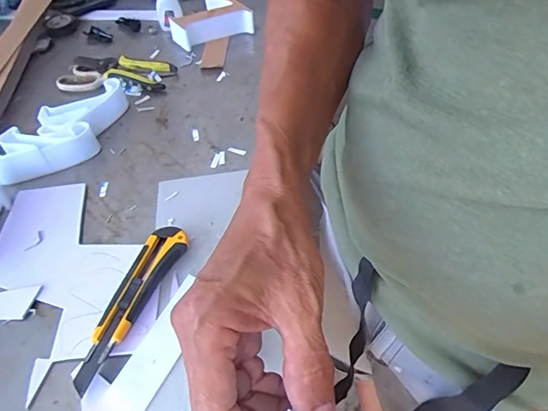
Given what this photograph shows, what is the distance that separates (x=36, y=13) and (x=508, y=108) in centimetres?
87.2

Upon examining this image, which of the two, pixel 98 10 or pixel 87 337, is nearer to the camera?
pixel 87 337

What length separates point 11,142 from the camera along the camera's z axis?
569 mm

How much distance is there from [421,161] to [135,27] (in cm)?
73.3

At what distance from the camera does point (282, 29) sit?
0.327 metres

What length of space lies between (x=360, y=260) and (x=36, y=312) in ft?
1.070

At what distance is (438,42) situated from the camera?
0.256 metres

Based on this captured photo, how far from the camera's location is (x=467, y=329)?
0.294 meters

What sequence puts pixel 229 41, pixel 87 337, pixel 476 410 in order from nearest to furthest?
pixel 476 410 < pixel 87 337 < pixel 229 41

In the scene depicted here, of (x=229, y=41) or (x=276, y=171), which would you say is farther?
(x=229, y=41)

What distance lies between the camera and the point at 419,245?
274 mm

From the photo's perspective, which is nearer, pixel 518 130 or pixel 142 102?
pixel 518 130

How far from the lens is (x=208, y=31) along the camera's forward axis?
765 mm

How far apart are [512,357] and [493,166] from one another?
152 millimetres

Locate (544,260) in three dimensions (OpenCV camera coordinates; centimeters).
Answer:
(13.5, 2.7, 22.7)

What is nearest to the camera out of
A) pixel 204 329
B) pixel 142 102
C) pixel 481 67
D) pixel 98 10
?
pixel 204 329

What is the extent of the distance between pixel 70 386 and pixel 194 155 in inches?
12.22

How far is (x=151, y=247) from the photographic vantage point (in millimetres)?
462

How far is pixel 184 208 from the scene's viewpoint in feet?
1.718

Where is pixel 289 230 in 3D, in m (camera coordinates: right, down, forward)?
(0.008, 0.013, 0.234)

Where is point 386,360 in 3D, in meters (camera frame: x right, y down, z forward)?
(0.110, 0.151, 0.440)

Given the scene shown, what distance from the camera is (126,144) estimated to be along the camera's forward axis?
0.617m

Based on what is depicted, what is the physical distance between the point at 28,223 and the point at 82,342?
7.38 inches
